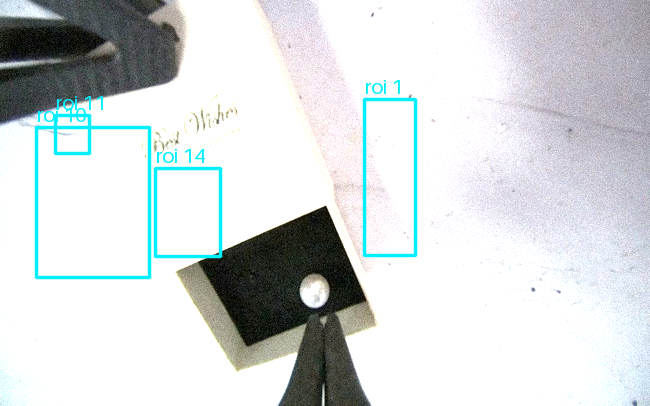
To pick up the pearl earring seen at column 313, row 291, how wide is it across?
15 millimetres.
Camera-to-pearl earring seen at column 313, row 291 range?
110 millimetres.
